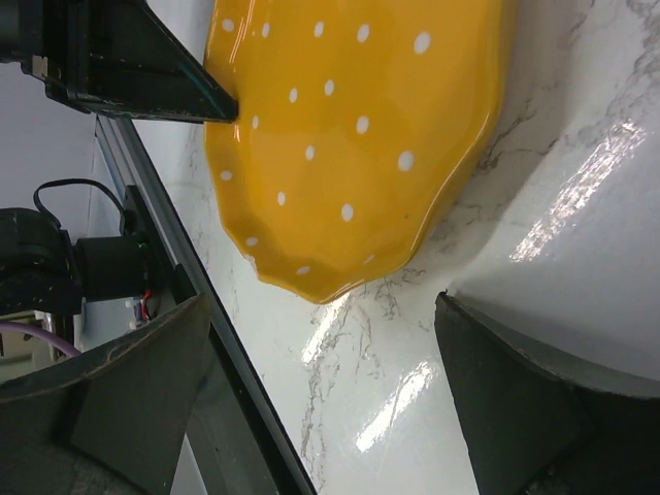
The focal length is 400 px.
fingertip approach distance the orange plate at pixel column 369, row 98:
7.2 cm
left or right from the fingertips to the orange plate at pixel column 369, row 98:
Right
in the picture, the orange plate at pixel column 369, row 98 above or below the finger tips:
Above
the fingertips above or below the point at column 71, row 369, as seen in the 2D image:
Above
